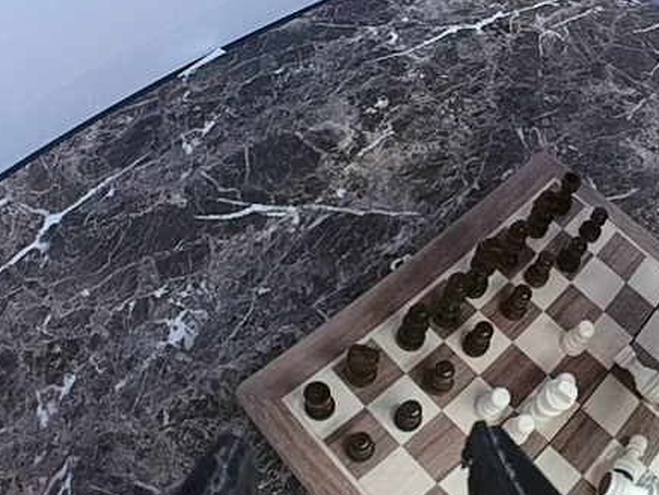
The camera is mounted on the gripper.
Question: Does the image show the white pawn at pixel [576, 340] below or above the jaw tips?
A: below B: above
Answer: B

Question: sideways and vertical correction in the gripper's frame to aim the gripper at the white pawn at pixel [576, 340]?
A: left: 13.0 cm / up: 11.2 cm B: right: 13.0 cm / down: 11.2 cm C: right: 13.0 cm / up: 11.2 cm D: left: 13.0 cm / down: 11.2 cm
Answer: B

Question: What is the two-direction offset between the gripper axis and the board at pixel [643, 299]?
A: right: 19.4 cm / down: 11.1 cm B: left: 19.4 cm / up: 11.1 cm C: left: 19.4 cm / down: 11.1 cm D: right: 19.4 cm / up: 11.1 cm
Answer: A

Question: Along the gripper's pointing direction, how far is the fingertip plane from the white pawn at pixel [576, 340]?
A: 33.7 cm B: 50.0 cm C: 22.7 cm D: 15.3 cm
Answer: D

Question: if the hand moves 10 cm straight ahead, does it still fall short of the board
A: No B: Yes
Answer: B

